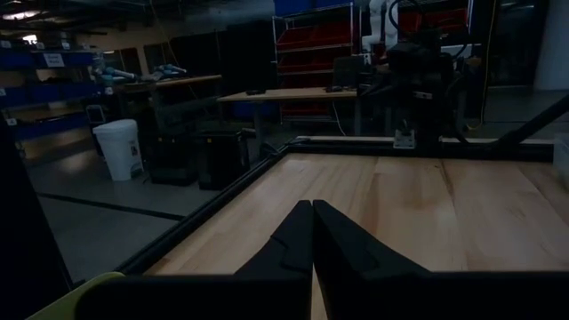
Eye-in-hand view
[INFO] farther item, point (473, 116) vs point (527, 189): Point (473, 116)
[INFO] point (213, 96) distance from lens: 13.4 feet
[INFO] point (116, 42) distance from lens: 15.9 feet
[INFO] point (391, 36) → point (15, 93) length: 14.4 feet
